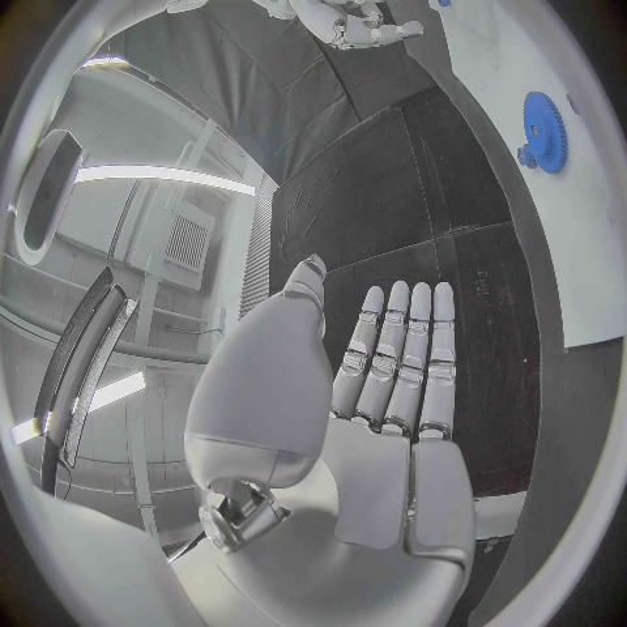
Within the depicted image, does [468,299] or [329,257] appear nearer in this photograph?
[468,299]

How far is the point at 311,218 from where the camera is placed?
113.2cm

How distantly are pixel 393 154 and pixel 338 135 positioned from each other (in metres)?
0.504

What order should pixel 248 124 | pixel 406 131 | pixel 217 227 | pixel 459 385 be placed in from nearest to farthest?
1. pixel 459 385
2. pixel 406 131
3. pixel 248 124
4. pixel 217 227

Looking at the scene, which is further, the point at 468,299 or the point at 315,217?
the point at 315,217

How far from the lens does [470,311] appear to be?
50.1 centimetres

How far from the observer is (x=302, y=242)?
1.161 meters

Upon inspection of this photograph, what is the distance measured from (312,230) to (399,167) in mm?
609

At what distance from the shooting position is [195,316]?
5.941 feet

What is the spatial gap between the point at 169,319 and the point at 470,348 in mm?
2432

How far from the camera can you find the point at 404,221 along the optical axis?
28.31 inches

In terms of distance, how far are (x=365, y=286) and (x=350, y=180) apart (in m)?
0.556

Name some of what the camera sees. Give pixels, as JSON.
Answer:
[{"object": "blue gear", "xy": [546, 132]}]

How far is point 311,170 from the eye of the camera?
120.0 cm

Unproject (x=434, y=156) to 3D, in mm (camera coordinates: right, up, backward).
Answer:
(576, 618, -612)

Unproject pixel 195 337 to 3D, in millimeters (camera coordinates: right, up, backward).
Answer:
(-1430, -219, -1804)

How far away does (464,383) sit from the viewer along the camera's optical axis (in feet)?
1.578

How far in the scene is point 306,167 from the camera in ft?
4.100
